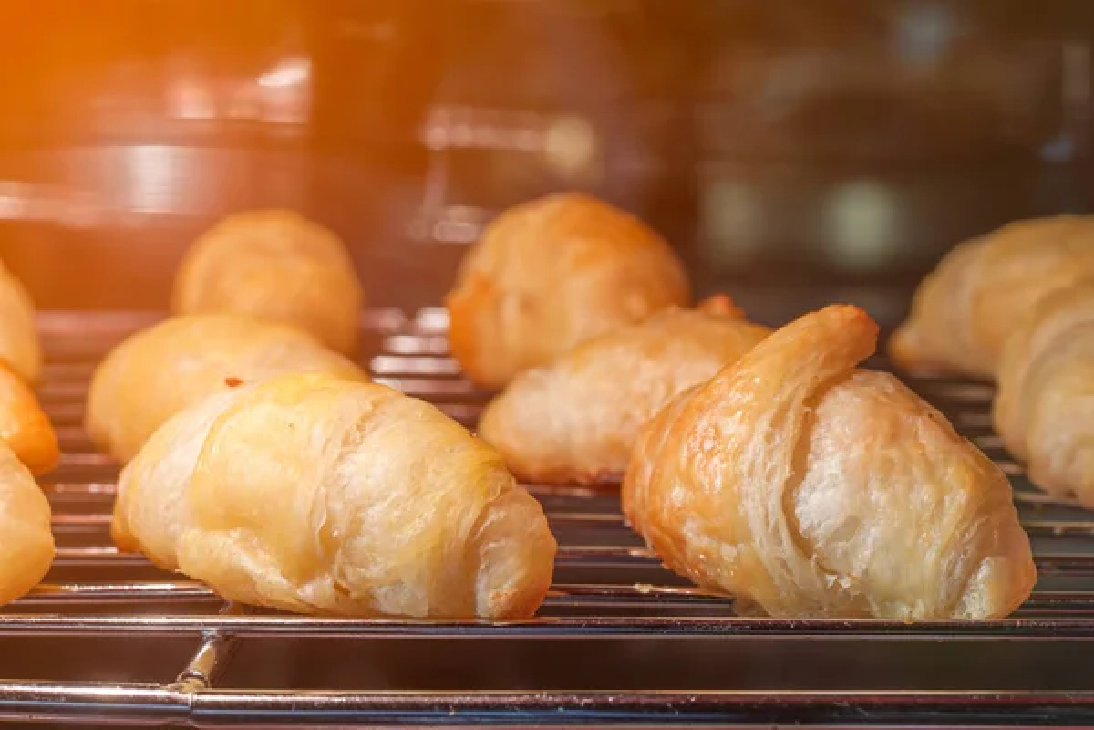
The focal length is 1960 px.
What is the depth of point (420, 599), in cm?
39.9
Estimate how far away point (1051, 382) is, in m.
0.50
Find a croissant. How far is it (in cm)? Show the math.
Location: (336, 506)
Edges: (128, 469), (555, 542)
Size in the image = sqrt((555 - 128)^2 + (542 - 469)^2) = 433 px
Actual size ≈ 9.0 cm
Depth = focal length * actual size / size in the image = 1960 * 9.0 / 433 = 40.7 cm
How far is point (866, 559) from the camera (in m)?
0.40
